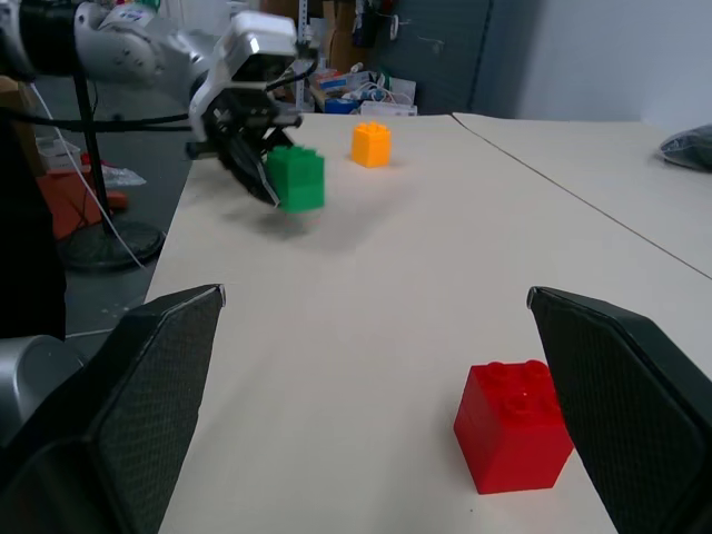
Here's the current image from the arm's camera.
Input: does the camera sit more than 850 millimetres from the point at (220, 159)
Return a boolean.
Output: false
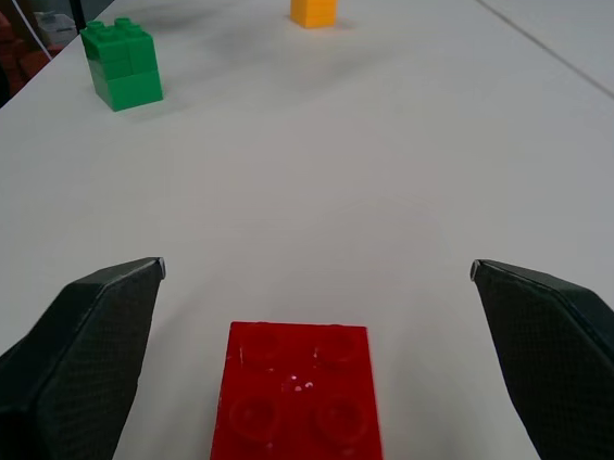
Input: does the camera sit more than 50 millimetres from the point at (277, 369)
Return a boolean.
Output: true
